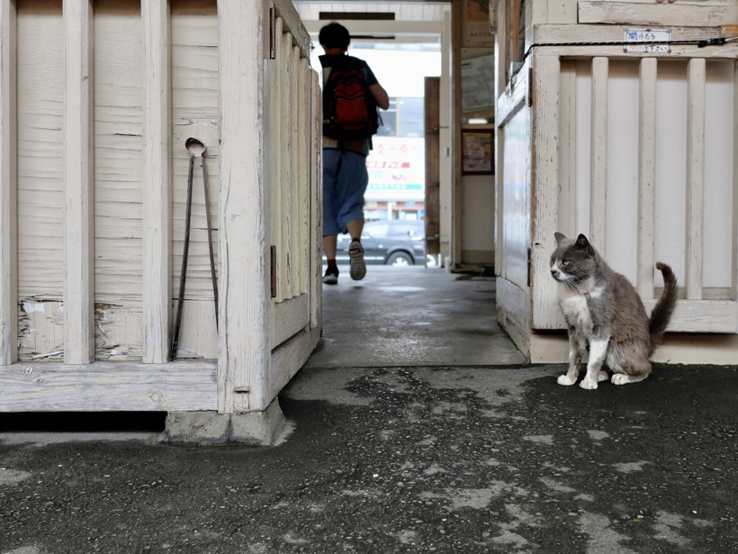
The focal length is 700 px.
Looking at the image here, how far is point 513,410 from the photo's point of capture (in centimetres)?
218

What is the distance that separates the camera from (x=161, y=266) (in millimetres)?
1873

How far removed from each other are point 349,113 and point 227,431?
148 inches

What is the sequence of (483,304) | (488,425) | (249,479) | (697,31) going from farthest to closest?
(483,304) → (697,31) → (488,425) → (249,479)

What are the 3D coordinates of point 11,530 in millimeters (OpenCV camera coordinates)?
(-691, 489, 1390)

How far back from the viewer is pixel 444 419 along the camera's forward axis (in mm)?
2097

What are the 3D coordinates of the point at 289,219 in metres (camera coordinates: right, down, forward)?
(-0.27, -0.20, 2.39)

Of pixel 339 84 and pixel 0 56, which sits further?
pixel 339 84

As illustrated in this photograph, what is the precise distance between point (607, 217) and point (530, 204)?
0.35 meters

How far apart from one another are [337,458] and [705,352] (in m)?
1.73

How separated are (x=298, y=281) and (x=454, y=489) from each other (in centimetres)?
122

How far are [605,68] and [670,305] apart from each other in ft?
3.12

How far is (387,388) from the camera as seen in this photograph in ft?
8.02

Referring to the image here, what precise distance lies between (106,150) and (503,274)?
7.35ft

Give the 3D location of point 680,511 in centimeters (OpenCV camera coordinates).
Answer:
(65, 48, 144)

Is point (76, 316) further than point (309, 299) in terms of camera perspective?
No

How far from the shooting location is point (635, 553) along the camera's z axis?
1.26 meters

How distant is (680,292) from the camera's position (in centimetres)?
275

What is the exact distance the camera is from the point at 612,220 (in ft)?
9.26

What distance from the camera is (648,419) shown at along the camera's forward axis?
207 cm

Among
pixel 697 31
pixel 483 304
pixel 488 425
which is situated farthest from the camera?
pixel 483 304

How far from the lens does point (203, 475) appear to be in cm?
167

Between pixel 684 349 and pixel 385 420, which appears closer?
pixel 385 420
